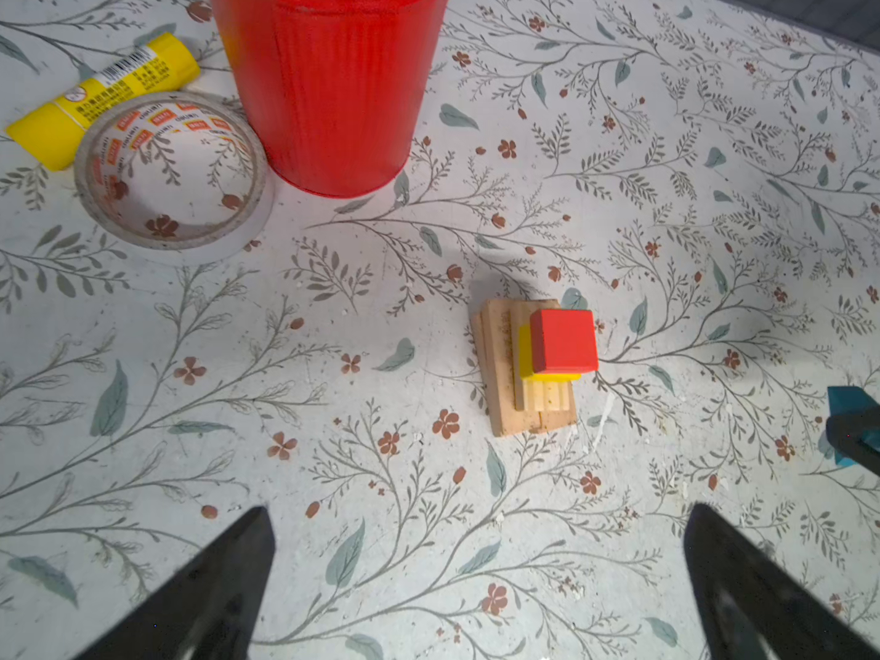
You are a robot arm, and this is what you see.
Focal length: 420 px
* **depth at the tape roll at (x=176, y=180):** 25.0 cm
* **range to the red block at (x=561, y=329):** 21.4 cm
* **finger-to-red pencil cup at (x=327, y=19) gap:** 17.3 cm
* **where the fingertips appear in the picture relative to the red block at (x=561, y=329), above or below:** below
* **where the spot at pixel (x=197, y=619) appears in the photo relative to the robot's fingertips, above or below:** below
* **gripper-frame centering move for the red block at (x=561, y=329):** right 4.5 cm, then down 2.4 cm
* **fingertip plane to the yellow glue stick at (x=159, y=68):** 21.3 cm
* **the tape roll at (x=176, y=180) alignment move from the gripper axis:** left 17.9 cm, then up 3.2 cm
